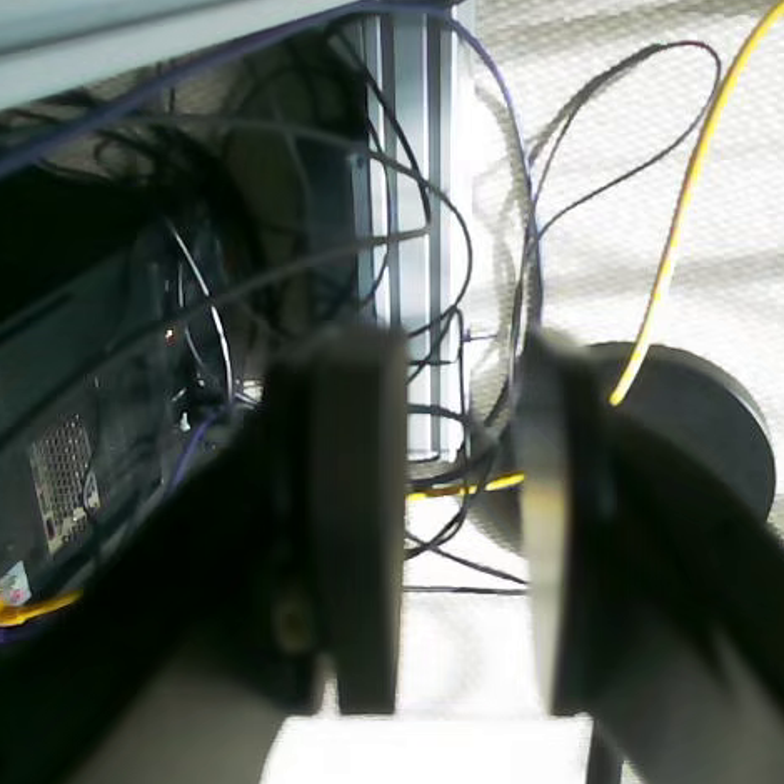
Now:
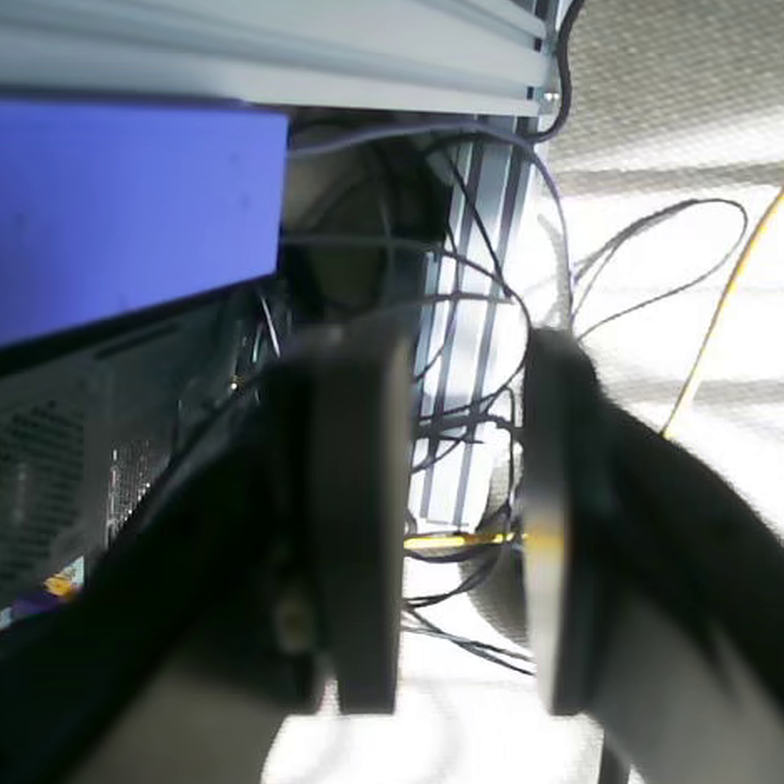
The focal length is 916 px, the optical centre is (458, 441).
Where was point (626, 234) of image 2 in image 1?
[581, 98]
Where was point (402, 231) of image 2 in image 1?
[324, 124]
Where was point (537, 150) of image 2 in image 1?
[458, 13]
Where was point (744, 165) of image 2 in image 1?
out of view
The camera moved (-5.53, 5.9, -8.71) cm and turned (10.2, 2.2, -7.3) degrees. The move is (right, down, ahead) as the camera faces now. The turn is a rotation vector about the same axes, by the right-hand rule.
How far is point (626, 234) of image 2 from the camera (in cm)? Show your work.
In image 1: (581, 98)
Lens distortion: small
Corrected for the turn = (581, 98) rotated by (-10.2, -2.2, 7.3) degrees = (571, 290)
Shift in y = 290 - 234 = 56 px
Pixels from centre = 290 - 441 = -151 px
Depth = (focal length * move down - pixels from centre * move ahead) / shift = (916 * 5.9 - (-151) * (-8.71)) / 56 = (5404.4 - 1315.21) / 56 = 4089.19 / 56 = 73.0 cm
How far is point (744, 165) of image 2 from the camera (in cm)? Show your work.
In image 1: out of view, so can't triangulate
Depth ≈ 68.7 cm
